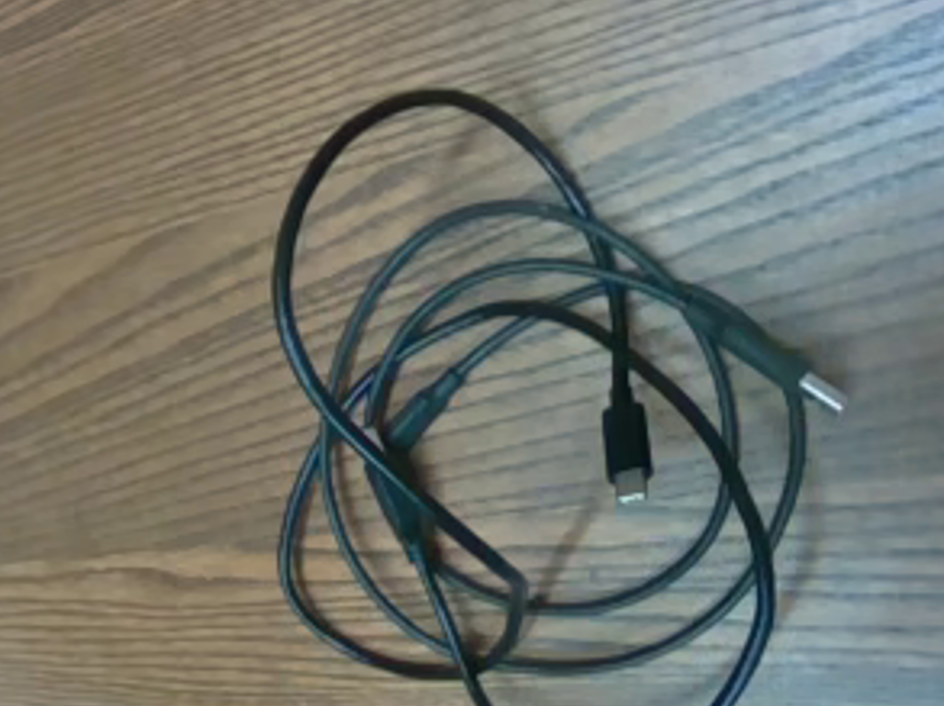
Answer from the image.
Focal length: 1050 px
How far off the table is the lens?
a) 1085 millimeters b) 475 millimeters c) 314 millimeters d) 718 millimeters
c)
